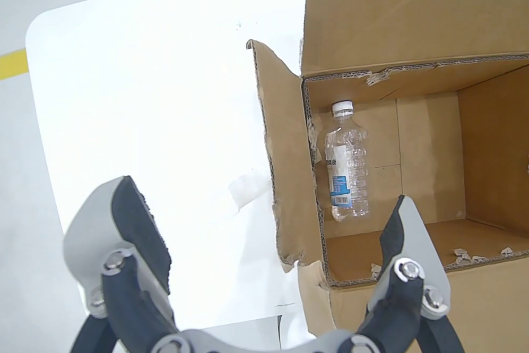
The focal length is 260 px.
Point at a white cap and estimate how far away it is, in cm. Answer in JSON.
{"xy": [342, 106], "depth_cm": 37.9}
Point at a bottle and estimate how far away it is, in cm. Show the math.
Location: (344, 143)
Endpoints: (326, 161), (365, 160)
Apparent size = sqrt((365 - 326)**2 + (161 - 160)**2) = 39 px
Real size ~ 5.7 cm
Distance from the camera = focal length * real size / apparent size = 260 * 5.7 / 39 = 38.0 cm
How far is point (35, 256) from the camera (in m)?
1.038
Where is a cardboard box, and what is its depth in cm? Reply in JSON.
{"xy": [441, 30], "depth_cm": 23.1}
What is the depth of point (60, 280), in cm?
104.9
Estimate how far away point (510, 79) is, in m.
0.320
